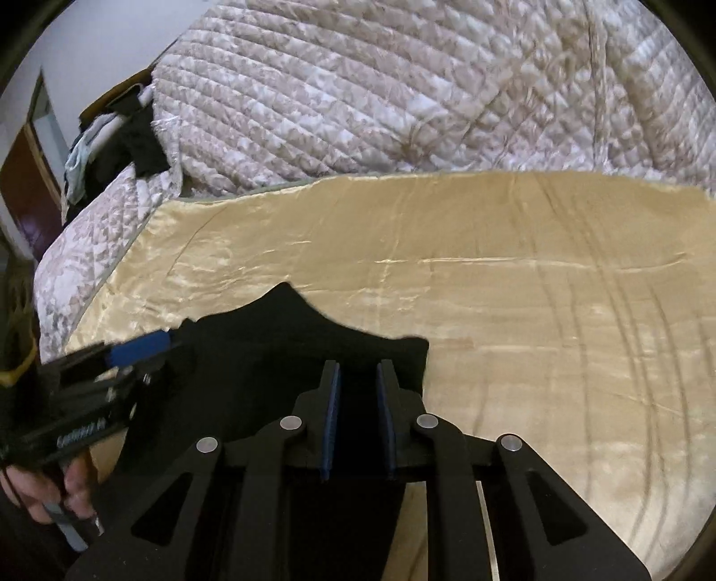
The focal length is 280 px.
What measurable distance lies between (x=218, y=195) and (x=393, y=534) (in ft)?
1.86

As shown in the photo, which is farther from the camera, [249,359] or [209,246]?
[209,246]

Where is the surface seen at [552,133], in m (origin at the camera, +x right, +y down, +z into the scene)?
(0.275, -0.233, 0.258)

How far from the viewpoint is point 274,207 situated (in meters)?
0.36

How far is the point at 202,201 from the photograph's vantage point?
43.5cm

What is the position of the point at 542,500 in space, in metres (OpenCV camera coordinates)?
(0.046, 0.050, 0.043)

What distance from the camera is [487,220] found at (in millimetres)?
213

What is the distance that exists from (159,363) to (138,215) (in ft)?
1.41

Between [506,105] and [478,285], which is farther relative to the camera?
[506,105]

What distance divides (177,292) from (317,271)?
198mm

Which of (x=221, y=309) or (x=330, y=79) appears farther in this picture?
(x=330, y=79)

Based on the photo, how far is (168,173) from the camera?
1.481 feet

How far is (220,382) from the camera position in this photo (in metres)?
0.14

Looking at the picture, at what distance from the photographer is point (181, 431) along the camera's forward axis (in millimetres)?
126

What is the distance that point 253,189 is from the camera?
43.6cm

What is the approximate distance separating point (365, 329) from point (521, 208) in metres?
0.19

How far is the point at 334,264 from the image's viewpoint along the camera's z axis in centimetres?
23.0

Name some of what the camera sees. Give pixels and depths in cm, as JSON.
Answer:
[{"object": "gold sheet", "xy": [537, 290], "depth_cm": 15.2}, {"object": "pants", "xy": [277, 340], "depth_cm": 15.6}]
